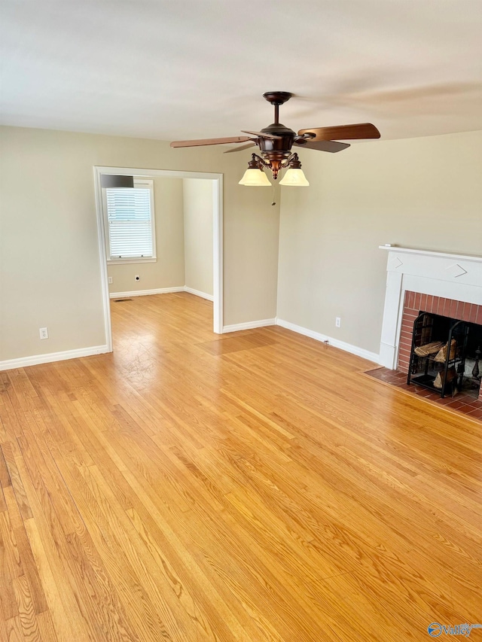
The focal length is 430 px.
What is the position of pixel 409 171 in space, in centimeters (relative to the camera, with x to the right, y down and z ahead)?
(164, -146, 421)

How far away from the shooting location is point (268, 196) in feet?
18.9

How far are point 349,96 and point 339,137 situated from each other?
45 centimetres

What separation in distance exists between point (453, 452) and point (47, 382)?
3605mm

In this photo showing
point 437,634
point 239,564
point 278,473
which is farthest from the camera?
point 278,473

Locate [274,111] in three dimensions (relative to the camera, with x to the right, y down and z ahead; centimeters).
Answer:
(23, -142, 291)

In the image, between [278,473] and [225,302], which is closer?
[278,473]

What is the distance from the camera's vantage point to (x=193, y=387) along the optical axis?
13.5 ft

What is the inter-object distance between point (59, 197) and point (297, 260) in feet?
9.67

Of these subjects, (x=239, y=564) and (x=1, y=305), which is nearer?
(x=239, y=564)

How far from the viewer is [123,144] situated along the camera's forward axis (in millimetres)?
4664

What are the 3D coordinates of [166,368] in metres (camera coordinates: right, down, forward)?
(-0.79, 0.51, 4.60)

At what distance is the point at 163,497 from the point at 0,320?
112 inches

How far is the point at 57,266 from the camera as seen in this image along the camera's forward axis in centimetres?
456

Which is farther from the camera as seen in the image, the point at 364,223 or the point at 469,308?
the point at 364,223

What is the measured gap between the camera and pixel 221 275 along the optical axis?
562 cm

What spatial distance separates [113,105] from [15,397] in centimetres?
261

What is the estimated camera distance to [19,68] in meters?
2.19

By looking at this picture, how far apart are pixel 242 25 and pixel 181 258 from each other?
21.9 feet

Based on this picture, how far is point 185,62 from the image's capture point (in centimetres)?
202

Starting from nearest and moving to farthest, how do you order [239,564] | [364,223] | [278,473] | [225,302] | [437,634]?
[437,634] → [239,564] → [278,473] → [364,223] → [225,302]

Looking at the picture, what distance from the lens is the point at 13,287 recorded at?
14.3 ft

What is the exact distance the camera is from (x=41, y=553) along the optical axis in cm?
217
